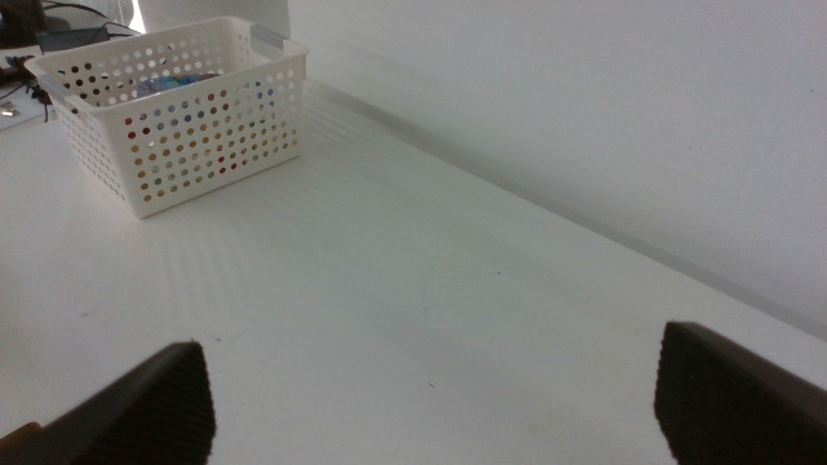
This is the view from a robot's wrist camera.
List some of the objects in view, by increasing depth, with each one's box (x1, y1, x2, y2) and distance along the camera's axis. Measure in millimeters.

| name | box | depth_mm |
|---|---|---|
| white plastic basket | [26, 17, 308, 218] | 636 |
| blue plastic package | [137, 74, 218, 98] | 786 |

